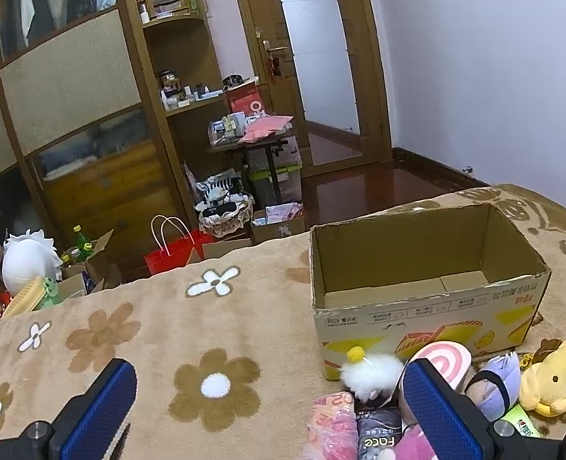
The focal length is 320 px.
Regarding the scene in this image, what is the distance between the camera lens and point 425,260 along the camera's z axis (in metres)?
0.392

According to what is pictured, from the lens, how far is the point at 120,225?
4.790 feet

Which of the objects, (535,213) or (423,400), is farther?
(535,213)

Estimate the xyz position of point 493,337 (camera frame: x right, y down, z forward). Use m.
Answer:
(0.228, 0.107, 0.269)

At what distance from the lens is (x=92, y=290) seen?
877 millimetres

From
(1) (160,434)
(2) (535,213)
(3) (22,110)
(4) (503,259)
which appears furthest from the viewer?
(3) (22,110)

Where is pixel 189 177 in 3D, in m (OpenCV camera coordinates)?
(-0.466, -0.271, 1.530)

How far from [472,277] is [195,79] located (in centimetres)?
153.7

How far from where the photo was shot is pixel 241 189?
1636 mm

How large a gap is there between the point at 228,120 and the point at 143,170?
1.546ft

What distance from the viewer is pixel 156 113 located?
1235 mm

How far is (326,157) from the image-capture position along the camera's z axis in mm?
2277

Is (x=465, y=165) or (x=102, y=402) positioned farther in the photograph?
(x=465, y=165)

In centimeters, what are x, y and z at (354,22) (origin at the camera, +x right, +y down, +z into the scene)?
(50.9, -148.2, 184.1)

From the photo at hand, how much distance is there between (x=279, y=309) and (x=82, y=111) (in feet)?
4.267

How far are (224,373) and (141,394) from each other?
114 millimetres

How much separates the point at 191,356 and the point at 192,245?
669mm

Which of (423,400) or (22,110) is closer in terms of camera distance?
(423,400)

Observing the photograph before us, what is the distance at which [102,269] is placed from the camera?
1.124 metres

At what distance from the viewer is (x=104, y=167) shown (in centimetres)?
134.7

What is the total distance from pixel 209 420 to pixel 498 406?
0.949 ft

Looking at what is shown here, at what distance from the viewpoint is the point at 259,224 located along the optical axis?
55.86 inches

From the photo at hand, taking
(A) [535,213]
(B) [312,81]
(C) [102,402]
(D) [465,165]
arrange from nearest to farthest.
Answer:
(C) [102,402] < (A) [535,213] < (D) [465,165] < (B) [312,81]
